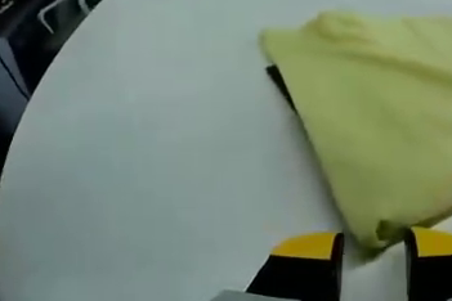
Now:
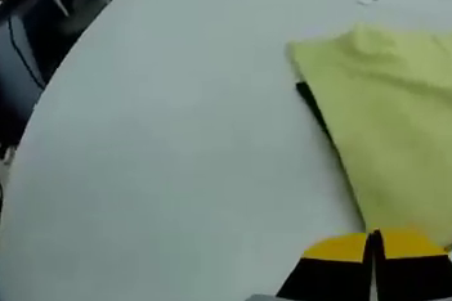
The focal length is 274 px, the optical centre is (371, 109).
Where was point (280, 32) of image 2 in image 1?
[253, 24]
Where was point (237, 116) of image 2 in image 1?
[209, 105]
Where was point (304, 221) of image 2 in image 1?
[274, 204]
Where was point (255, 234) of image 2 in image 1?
[225, 220]
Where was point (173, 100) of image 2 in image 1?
[148, 96]
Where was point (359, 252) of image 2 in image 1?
moved
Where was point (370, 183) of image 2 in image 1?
[342, 161]
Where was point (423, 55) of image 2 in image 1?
[397, 37]
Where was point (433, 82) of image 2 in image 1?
[408, 61]
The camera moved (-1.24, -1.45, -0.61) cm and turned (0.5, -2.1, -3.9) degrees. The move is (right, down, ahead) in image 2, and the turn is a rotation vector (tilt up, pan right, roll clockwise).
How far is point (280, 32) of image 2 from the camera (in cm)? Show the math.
Same point in image 1: (253, 24)
Lens distortion: too large to triangulate
Depth by eye ≈ 28.2 cm
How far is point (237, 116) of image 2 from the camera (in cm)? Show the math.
Same point in image 1: (209, 105)
Lens distortion: too large to triangulate
Depth by eye ≈ 18.5 cm
